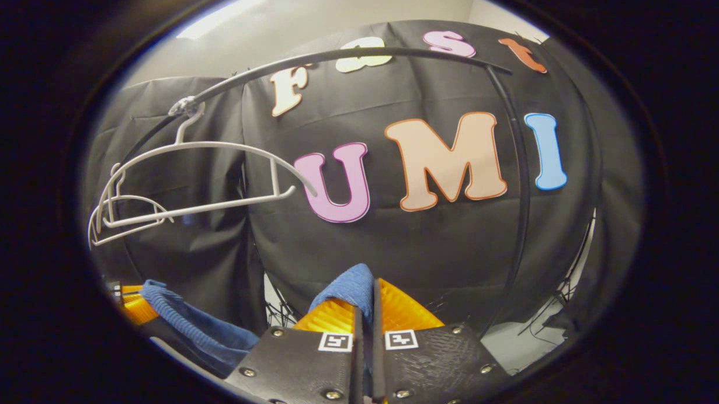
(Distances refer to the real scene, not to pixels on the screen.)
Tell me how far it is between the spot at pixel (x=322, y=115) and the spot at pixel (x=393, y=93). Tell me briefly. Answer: Around 0.279 m, point to point.
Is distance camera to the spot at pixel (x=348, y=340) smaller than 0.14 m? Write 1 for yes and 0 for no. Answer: 1
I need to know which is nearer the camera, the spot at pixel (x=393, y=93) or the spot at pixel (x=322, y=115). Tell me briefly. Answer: The spot at pixel (x=393, y=93), it seems.
